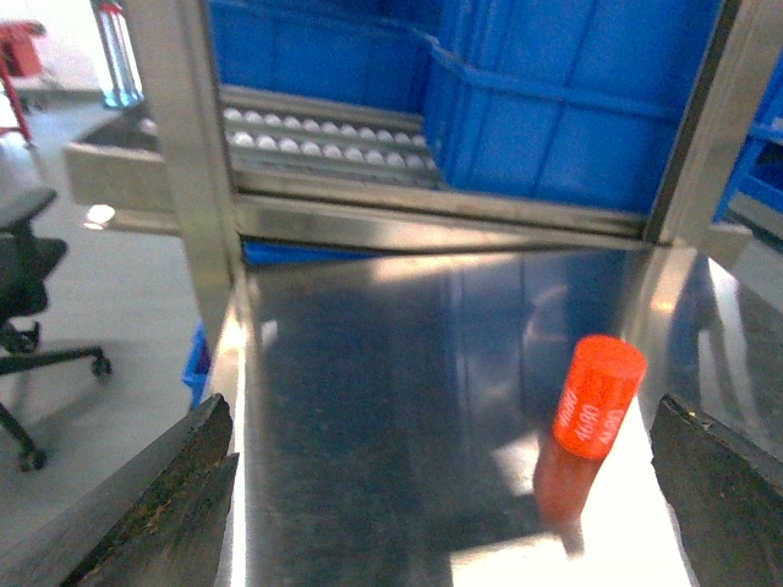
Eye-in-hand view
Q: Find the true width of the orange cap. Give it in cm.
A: about 4.4 cm
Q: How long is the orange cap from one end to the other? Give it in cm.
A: about 9.2 cm
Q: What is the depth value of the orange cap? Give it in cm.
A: about 32.9 cm
